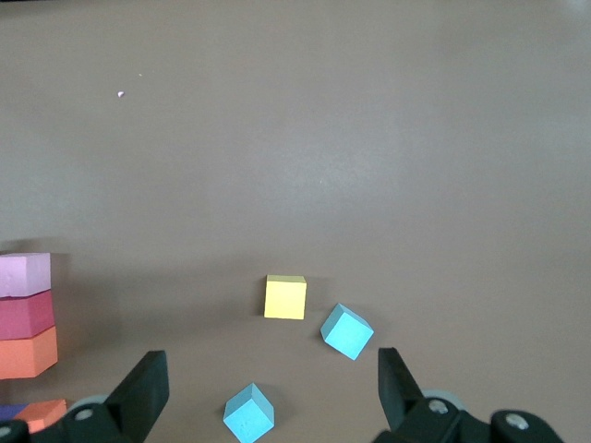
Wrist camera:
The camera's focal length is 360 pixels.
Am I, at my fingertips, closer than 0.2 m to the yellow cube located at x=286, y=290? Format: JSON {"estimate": false}
